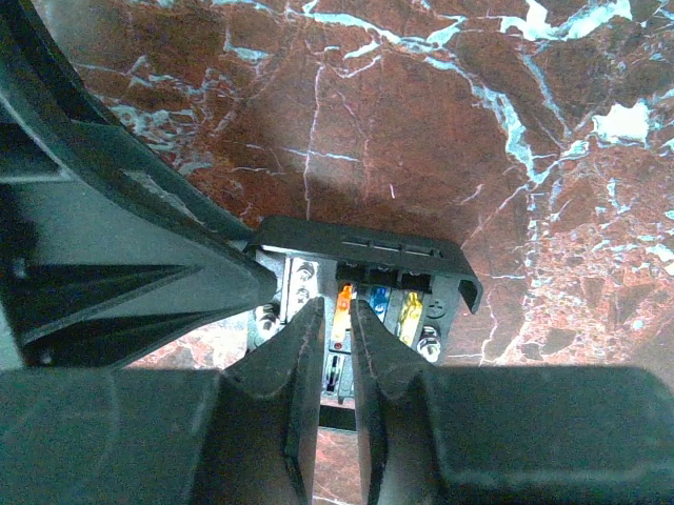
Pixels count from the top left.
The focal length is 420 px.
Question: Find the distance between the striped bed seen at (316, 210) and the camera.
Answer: I can't tell, because I don't see any striped bed.

Question: which of the point at (381, 246) and the point at (107, 407) does the camera see from farther away
Answer: The point at (381, 246) is further.

Question: Find the fuse box and give the pixel.
Answer: (363, 253)

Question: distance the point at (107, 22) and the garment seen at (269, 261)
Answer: No garment in view, so I can't say.

